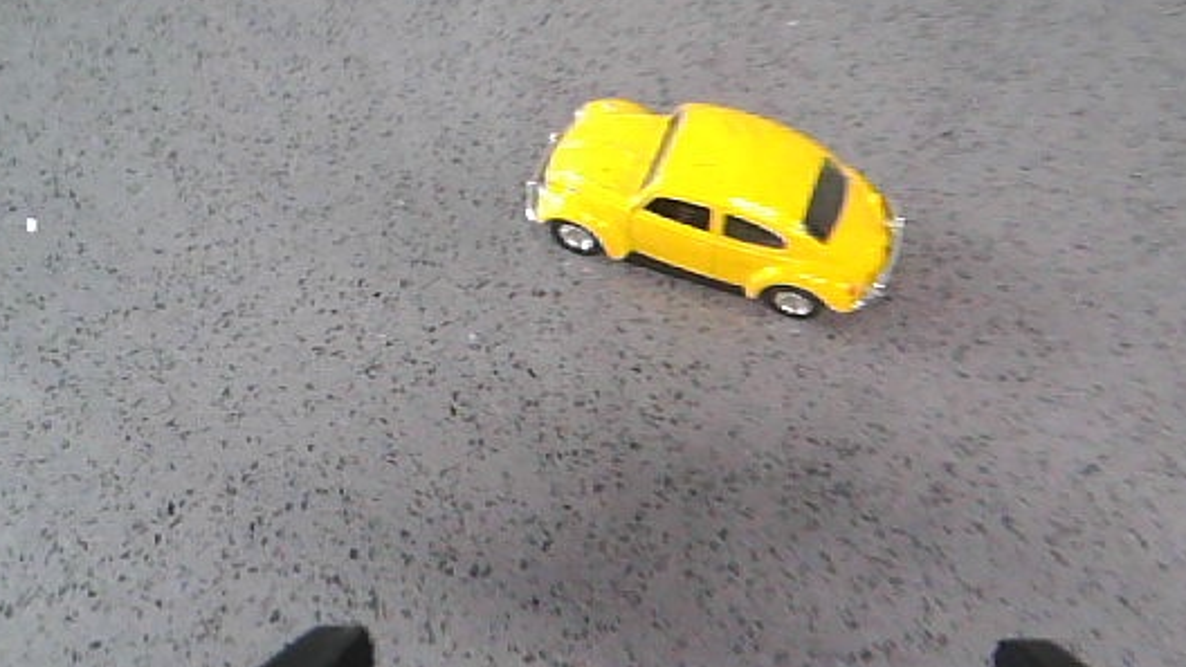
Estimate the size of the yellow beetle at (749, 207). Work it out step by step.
True span ≈ 10.8 cm
Edge pixels: (548, 149), (897, 251)
Span in the image = √((897 − 548)² + (251 − 149)²) = 364 px
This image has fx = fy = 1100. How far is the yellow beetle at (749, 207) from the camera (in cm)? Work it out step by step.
Depth = focal length × true span ÷ span in the image = 1100 × 10.8 ÷ 364 = 32.6 cm
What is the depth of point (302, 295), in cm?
33.3
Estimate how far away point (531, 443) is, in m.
0.31
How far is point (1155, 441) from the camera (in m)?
0.32
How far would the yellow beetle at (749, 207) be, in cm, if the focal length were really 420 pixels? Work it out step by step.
Depth = focal length × true span ÷ span in the image = 420 × 10.8 ÷ 364 = 12.5 cm
